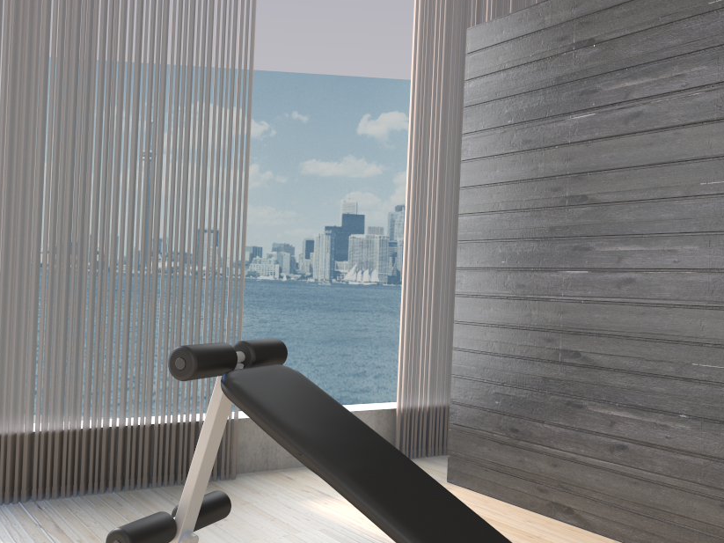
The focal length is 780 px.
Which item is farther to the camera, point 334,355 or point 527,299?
point 334,355

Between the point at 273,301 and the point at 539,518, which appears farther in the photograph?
the point at 273,301

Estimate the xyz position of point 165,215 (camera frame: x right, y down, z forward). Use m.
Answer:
(-0.84, -0.24, 3.34)

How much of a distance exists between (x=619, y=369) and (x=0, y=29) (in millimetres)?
2687

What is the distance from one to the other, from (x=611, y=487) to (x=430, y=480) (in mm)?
1327

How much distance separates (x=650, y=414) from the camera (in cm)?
281

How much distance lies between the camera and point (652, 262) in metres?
2.84

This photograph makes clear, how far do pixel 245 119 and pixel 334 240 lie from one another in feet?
20.6

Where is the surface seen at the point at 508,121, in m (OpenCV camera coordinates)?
(0.64, -0.66, 3.47)

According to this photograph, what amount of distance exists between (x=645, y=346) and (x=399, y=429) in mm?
1594

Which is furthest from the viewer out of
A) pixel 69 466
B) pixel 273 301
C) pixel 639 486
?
pixel 273 301

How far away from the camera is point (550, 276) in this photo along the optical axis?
3224mm

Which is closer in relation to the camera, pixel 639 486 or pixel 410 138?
pixel 639 486

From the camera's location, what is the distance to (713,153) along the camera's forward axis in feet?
8.77

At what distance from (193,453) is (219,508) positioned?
51.9 inches

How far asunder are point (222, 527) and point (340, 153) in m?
30.7

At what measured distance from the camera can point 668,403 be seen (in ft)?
9.05

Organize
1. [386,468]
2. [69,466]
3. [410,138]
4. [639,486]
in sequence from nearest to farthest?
[386,468] < [639,486] < [69,466] < [410,138]

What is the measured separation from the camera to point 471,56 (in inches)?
145

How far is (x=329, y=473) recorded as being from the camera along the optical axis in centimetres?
166

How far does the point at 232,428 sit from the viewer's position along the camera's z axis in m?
3.62

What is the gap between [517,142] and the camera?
134 inches

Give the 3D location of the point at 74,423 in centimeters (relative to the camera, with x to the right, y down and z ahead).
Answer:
(-117, 62, 315)
